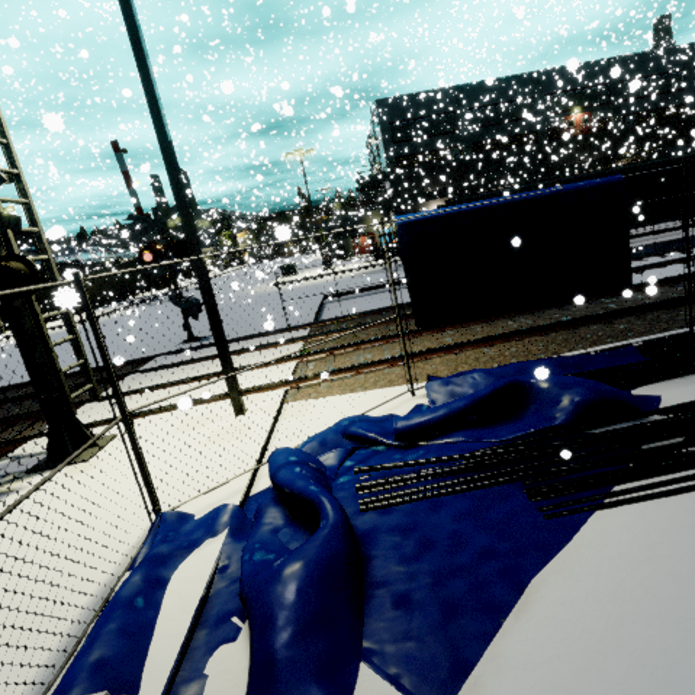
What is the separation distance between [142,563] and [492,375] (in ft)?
17.8

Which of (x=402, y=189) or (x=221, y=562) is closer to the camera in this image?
(x=221, y=562)

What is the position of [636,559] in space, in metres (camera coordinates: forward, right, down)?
(3.76, 2.44, 1.78)

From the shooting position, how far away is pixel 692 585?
340cm

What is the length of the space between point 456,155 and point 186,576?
160ft

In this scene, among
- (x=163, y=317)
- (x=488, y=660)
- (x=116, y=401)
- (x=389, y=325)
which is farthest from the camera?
(x=163, y=317)

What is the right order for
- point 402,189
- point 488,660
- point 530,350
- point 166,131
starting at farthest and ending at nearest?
point 402,189, point 530,350, point 166,131, point 488,660

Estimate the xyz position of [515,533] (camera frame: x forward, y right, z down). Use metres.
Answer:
(4.39, 1.63, 1.78)

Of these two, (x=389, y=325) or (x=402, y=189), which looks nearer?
(x=389, y=325)

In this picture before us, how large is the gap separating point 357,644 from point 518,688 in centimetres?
120

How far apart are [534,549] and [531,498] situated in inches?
29.2

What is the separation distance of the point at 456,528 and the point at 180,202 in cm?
678

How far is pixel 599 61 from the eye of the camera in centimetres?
4402

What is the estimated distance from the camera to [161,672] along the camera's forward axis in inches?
147

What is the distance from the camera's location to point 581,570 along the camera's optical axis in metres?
3.81

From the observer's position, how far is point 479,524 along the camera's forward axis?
4617mm

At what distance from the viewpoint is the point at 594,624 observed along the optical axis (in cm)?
332

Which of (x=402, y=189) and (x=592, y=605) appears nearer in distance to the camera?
(x=592, y=605)

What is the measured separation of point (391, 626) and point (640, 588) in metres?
1.98

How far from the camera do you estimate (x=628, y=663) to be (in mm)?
2996

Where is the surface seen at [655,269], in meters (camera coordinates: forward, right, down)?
(13.88, 9.82, -2.51)

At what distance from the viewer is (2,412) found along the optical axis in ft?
47.1

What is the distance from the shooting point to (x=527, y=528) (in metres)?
4.41
